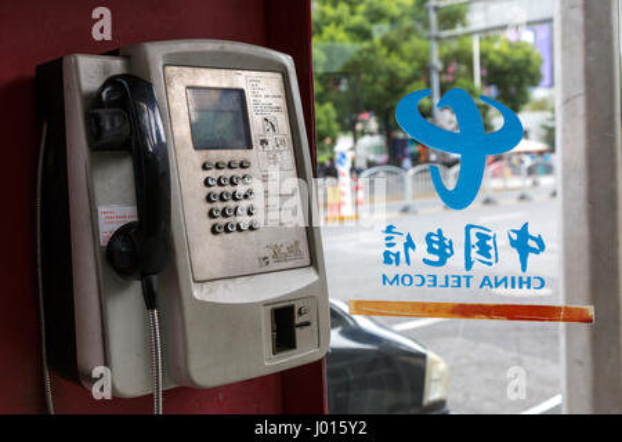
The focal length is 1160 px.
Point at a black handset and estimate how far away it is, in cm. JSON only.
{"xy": [151, 171], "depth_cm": 124.3}
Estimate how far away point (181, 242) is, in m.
1.271
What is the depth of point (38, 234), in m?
1.297
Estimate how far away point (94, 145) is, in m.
1.242
